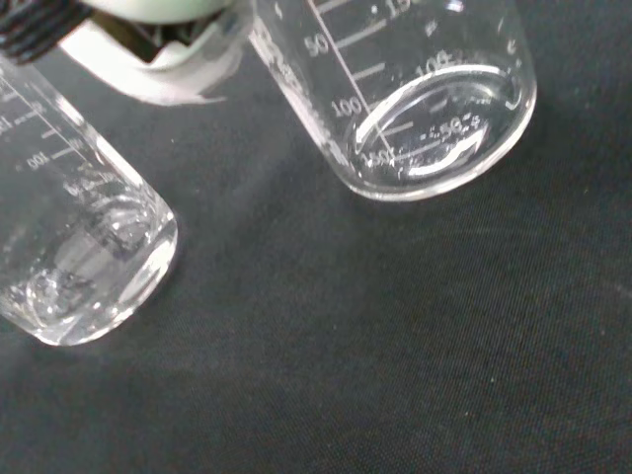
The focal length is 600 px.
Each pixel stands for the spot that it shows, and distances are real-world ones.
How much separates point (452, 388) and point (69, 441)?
0.112 m

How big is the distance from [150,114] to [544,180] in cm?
20.5

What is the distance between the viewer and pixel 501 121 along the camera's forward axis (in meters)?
0.165

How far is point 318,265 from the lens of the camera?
0.173 m

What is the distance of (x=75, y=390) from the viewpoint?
0.188 meters

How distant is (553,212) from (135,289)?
0.435 ft

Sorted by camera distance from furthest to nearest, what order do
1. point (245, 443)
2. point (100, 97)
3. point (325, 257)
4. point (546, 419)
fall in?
point (100, 97), point (325, 257), point (245, 443), point (546, 419)

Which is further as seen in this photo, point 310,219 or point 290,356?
point 310,219

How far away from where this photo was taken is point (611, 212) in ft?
0.458

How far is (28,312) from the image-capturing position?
8.22 inches

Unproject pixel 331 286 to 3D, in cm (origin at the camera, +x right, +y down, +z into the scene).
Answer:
(0.3, 1.4, 16.6)

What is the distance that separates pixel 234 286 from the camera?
18.5 centimetres

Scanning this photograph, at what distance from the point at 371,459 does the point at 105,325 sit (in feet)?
0.364

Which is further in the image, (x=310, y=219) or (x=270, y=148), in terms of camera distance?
(x=270, y=148)

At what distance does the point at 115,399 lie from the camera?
0.581ft

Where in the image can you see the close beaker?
(84,247)

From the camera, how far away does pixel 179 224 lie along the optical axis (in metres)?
0.221

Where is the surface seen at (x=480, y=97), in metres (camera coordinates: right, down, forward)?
(0.043, -0.038, 0.163)
